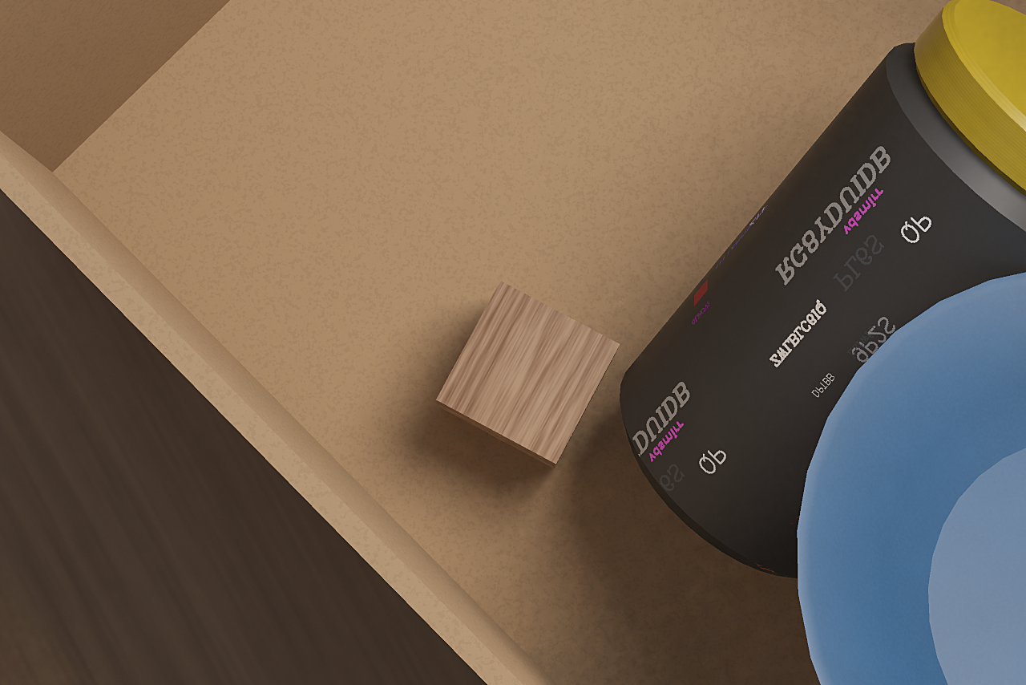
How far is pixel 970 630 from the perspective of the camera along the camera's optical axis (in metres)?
0.525

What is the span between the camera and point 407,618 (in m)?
0.671

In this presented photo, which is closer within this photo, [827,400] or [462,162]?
[827,400]

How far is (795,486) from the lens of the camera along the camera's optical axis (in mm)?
589

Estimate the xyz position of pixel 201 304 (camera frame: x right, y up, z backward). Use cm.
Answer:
(-9.1, 1.1, -67.6)

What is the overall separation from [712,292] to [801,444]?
4.8 cm

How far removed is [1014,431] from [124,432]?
265 mm

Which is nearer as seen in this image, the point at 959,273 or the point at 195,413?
the point at 959,273

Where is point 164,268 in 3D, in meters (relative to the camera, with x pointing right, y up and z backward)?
(-0.102, 0.022, -0.677)

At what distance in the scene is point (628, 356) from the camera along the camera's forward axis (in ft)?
2.212

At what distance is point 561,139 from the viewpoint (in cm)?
68.0

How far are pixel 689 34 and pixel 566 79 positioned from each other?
0.127 ft

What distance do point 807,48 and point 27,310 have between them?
24.2 cm

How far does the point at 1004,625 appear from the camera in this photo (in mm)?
527

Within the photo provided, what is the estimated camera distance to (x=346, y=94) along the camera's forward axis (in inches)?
26.82

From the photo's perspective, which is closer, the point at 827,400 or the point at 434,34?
the point at 827,400

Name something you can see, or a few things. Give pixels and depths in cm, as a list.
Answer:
- cube [527, 374]: 63.6 cm

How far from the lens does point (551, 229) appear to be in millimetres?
677
